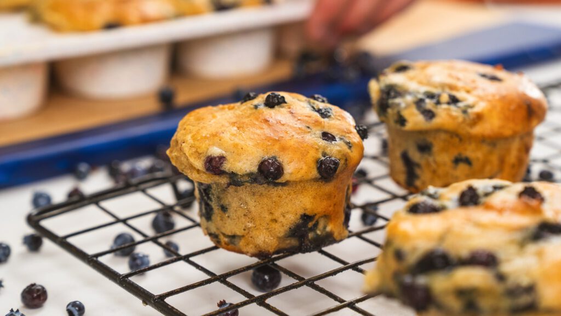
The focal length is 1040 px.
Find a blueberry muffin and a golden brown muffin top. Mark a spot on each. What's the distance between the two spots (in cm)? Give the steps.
Blueberry muffin: pixel (270, 171), depth ≈ 37.8 cm
Golden brown muffin top: pixel (267, 141), depth ≈ 38.4 cm
Difference across the image ≈ 1.1 cm
Depth difference = 38.4 − 37.8 = 0.6 cm
Straight-line distance = √(difference across the image² + depth difference²) = √(1.1² + 0.6²) = 1.3 cm
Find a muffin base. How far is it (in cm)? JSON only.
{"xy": [275, 215], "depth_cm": 39.7}
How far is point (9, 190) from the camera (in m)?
0.506
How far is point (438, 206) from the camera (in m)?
0.342
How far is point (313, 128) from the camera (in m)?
0.394
